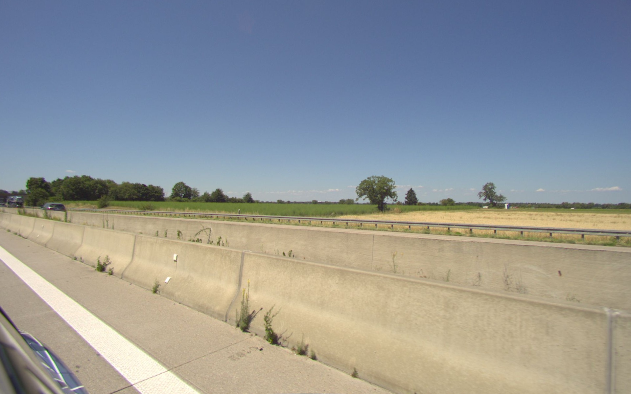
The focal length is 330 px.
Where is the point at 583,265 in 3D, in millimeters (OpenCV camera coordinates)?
(3038, 757, 3652)

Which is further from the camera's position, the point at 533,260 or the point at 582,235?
the point at 582,235

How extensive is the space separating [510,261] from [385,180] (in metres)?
65.7

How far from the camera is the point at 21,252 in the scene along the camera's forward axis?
971cm

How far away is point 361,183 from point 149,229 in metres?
61.4

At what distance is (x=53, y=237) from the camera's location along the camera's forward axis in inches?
424

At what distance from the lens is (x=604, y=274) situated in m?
3.53

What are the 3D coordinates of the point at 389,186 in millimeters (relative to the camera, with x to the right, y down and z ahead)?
(16323, -1826, 67647)

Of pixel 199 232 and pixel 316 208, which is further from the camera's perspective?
pixel 316 208

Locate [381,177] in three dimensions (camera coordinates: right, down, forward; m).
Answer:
(15.25, -3.81, 70.37)

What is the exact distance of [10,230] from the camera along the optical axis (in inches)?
640

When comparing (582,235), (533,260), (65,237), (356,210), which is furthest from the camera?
(356,210)

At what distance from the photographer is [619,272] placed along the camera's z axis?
3484 mm

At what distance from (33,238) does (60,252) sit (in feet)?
15.3

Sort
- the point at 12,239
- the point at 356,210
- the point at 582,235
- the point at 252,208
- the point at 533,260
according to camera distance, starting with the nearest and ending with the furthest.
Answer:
1. the point at 533,260
2. the point at 12,239
3. the point at 582,235
4. the point at 252,208
5. the point at 356,210

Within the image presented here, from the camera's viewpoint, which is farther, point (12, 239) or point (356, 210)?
point (356, 210)

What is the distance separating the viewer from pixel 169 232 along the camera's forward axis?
402 inches

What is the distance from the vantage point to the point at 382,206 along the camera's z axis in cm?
7085

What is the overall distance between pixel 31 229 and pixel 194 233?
9.26m

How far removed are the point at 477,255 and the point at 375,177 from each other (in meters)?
67.7

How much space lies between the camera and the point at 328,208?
194 feet

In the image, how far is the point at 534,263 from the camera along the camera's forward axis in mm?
3972

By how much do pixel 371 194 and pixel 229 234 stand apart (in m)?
63.0
